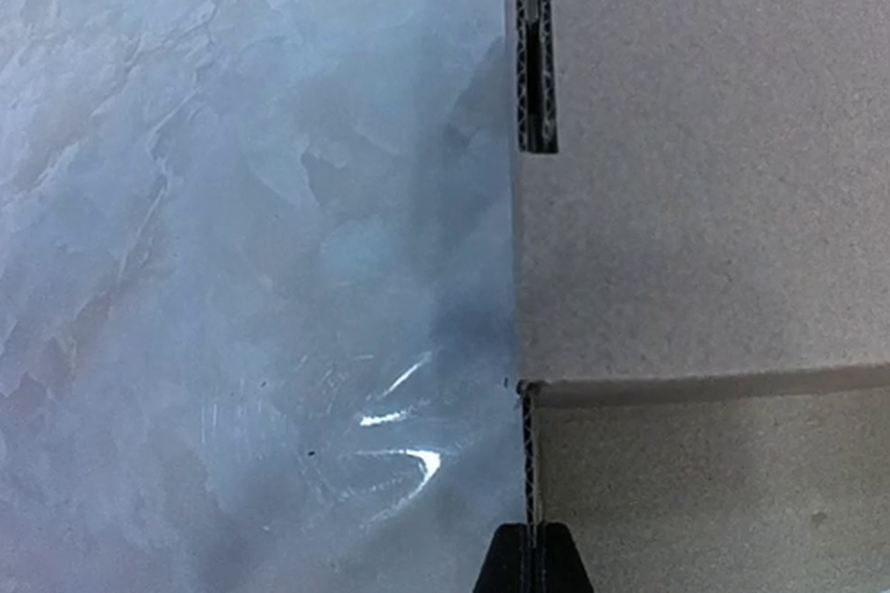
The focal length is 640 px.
What move in the gripper's own frame would carry the fingertips to the box at (804, 110) (centimetres)? -> right: 4.3 / up: 6.4 / forward: 2.8
